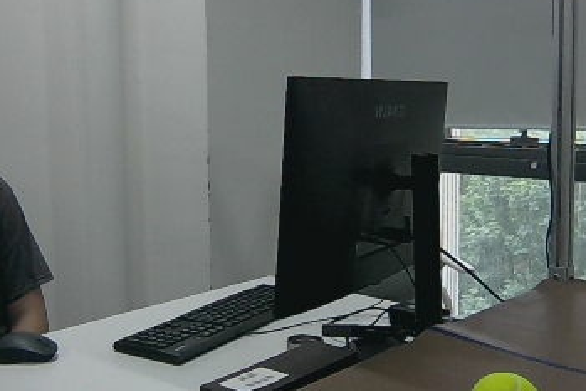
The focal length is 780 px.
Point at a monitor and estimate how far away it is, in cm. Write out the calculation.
Position in the image: (363, 138)
Endpoints: (358, 290), (366, 79)
Apparent span = √((366 - 358)² + (290 - 79)²) = 211 px
Actual span ≈ 31.4 cm
Distance from the camera = focal length × actual span / apparent span = 780 × 31.4 / 211 = 116.1 cm
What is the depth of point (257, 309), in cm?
146.2
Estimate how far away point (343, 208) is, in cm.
110.4
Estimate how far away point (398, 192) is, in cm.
124.1
